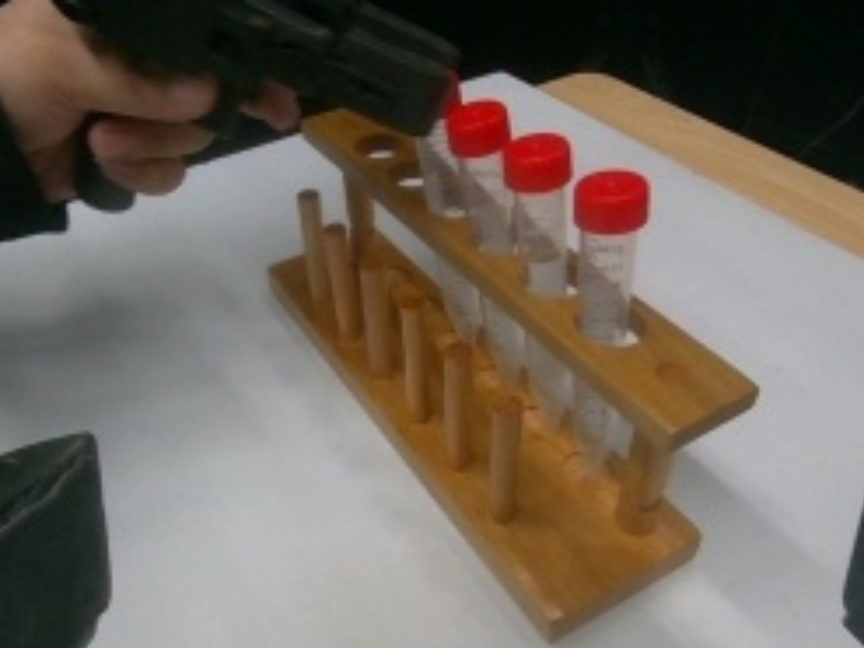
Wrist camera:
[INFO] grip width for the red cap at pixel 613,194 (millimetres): 20
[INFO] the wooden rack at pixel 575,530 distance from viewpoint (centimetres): 27.3
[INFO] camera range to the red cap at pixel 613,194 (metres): 0.209
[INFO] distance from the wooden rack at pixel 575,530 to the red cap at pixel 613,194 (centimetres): 12.0
